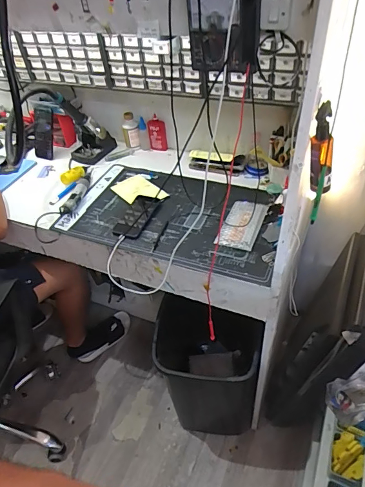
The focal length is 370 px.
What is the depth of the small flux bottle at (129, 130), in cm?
123.1
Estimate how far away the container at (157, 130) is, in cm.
120.9
